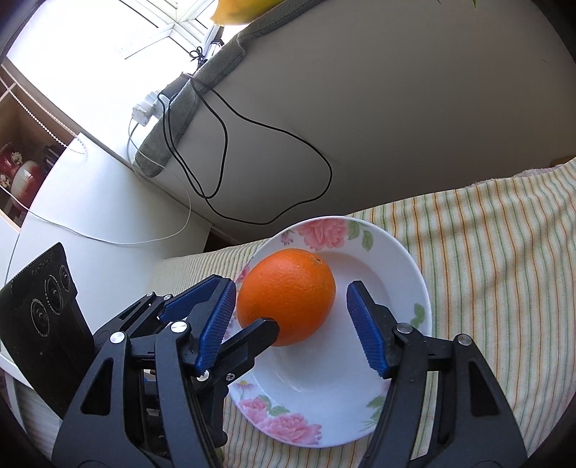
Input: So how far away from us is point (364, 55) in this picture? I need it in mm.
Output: About 208 millimetres.
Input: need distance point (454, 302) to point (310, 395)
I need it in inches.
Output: About 4.8 inches.
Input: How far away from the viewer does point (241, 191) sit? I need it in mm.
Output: About 492 millimetres.
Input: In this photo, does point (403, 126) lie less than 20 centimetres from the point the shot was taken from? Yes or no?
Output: No.
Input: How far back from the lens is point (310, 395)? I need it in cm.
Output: About 13.0 centimetres.
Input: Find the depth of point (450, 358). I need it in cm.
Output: About 5.4 centimetres.
